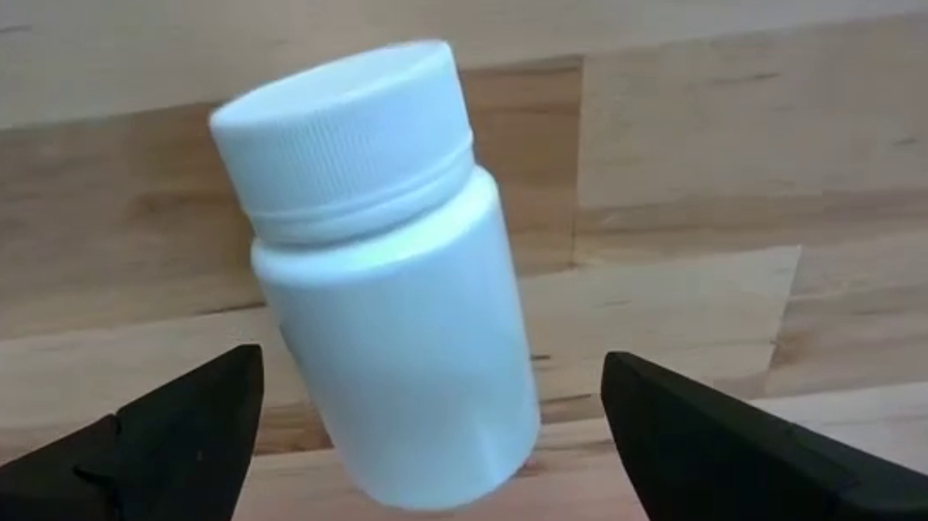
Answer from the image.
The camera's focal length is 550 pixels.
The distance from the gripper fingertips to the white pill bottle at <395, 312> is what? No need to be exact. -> It measures 0.04 meters.
